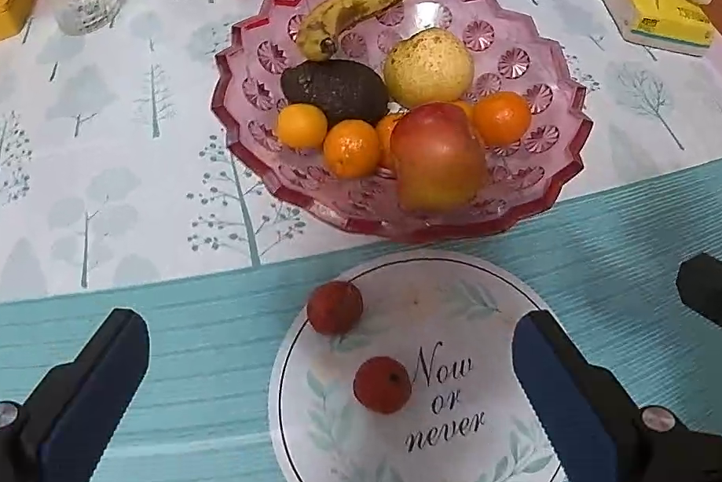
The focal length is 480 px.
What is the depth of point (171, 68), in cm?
43.4
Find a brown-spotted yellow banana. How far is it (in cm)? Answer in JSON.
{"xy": [320, 32], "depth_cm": 32.6}
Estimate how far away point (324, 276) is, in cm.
31.9
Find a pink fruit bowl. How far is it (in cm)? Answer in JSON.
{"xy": [513, 57], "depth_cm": 37.9}
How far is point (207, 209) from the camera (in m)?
0.348
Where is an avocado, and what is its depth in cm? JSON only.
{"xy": [347, 89], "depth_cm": 34.0}
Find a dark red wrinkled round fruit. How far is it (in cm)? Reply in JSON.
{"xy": [382, 384], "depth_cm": 25.2}
